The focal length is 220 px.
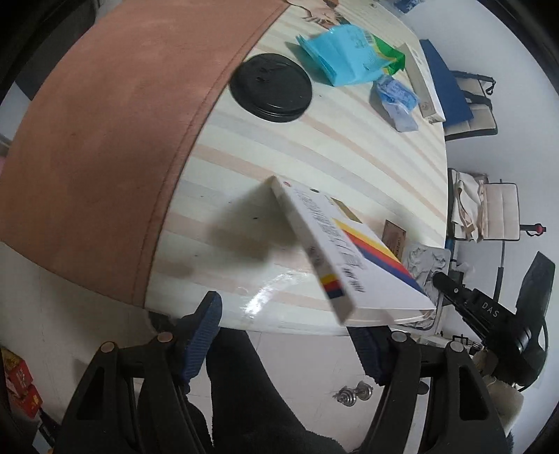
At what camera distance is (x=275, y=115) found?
0.720ft

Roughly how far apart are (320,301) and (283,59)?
0.323 meters

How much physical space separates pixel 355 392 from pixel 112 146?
6.027 feet

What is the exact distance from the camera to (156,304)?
17.4cm

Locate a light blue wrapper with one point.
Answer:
(344, 56)

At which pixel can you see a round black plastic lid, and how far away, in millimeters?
(272,86), 213 millimeters

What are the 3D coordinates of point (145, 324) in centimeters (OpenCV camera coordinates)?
(-60.6, 38.6, 74.9)

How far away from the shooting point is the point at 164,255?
7.05 inches

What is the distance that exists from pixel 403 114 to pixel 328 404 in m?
1.675

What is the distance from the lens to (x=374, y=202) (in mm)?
289

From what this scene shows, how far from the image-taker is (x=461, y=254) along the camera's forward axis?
1.542 metres

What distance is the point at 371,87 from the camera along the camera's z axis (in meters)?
0.302

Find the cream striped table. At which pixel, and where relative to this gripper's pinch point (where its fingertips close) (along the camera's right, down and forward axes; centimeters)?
(314, 149), offset (4.0, -14.2, 11.6)

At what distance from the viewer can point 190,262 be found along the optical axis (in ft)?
0.622

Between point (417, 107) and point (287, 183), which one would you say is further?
point (417, 107)

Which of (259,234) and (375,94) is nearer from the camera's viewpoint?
(259,234)

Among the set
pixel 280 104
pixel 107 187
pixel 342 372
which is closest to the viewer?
pixel 107 187

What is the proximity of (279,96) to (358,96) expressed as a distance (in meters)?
0.163

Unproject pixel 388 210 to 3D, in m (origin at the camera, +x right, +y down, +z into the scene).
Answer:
(0.165, -0.041, 0.302)

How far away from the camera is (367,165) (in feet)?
0.934
